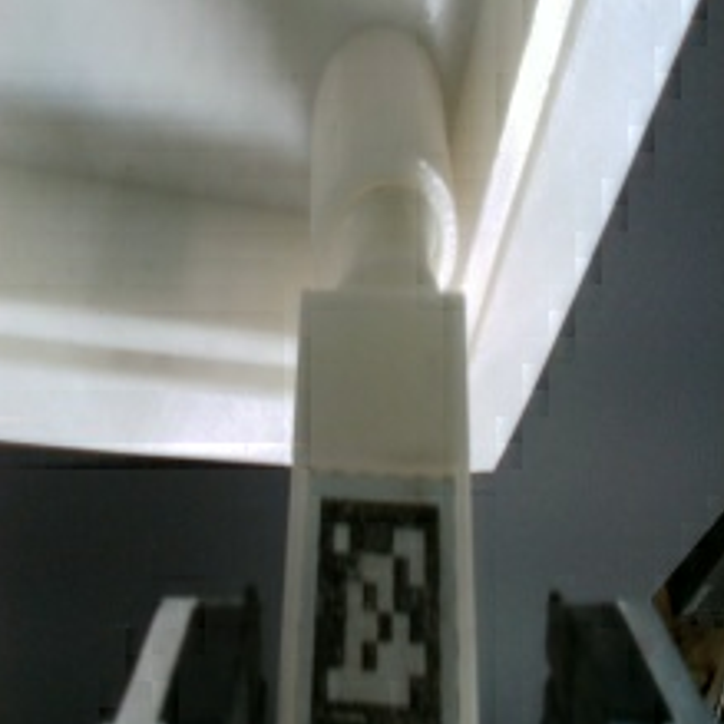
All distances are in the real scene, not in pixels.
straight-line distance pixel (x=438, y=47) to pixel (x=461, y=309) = 46 mm.
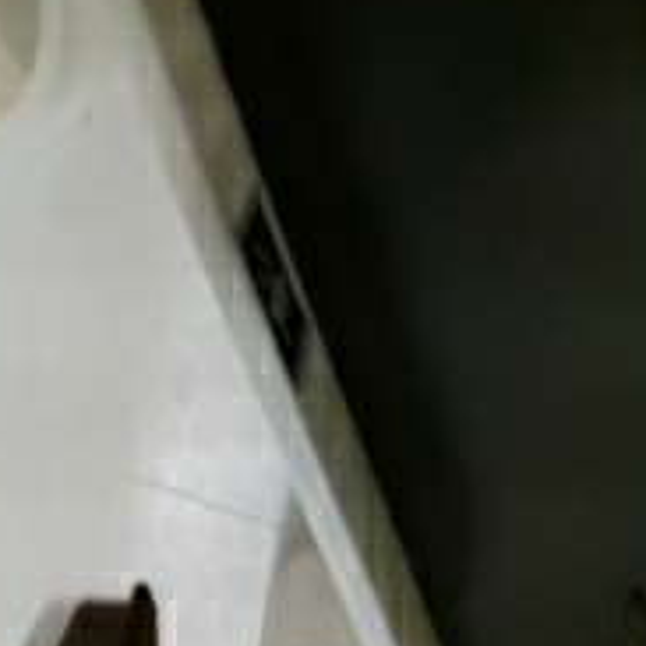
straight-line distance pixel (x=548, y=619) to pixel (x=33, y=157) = 149 mm.
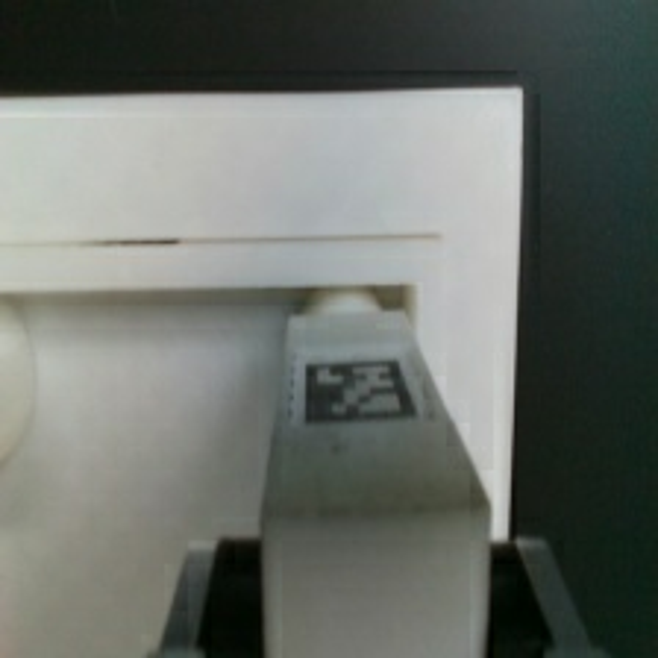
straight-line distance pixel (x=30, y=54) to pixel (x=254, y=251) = 80 mm.
